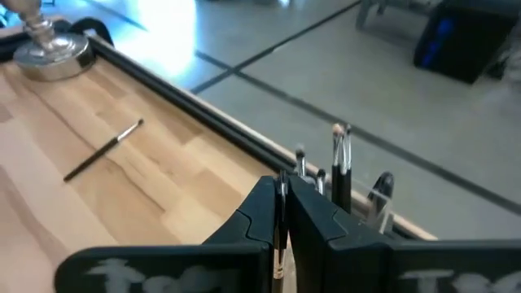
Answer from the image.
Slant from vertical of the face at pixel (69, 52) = 72°
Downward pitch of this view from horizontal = 47°
